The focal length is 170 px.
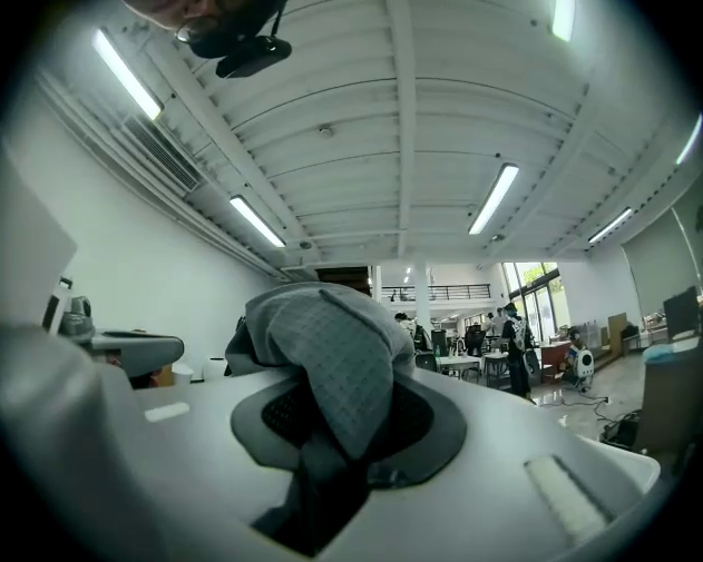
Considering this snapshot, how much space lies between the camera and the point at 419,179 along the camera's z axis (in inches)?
66.46

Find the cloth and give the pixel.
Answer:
[326,335]

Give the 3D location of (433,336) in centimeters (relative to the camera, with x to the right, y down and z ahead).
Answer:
(149.7, 102.0, 280.4)

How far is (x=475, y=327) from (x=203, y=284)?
16.795 feet

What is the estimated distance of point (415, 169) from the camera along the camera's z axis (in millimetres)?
1567

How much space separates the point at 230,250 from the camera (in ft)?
8.800

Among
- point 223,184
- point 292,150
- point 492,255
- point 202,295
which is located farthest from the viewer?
point 492,255

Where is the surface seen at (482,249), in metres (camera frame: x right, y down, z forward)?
(2.661, -0.622, 2.859)

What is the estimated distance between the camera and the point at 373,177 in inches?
68.44

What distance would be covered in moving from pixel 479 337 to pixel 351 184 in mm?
3632

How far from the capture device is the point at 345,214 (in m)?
2.381

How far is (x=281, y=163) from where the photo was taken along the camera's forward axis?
1.544 meters

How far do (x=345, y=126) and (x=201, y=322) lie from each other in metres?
3.324

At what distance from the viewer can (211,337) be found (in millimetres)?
2316

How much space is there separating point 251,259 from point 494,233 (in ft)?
15.057

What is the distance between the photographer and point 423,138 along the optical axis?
121.5cm

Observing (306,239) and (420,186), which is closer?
(420,186)

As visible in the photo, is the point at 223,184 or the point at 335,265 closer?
the point at 223,184
